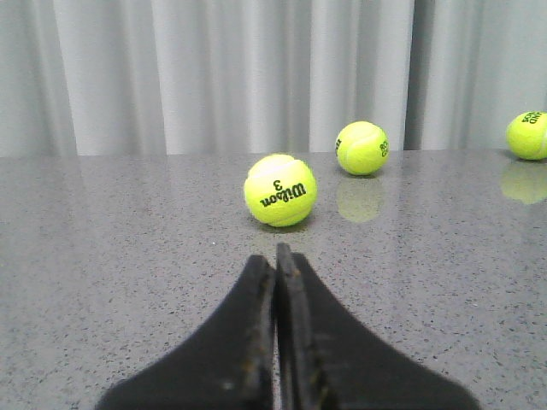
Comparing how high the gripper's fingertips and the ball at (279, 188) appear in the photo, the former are lower.
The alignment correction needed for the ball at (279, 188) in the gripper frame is 0.9 cm to the right and 5.4 cm down.
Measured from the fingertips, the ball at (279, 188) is 24.4 cm away.
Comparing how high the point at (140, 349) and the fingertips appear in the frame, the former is lower.
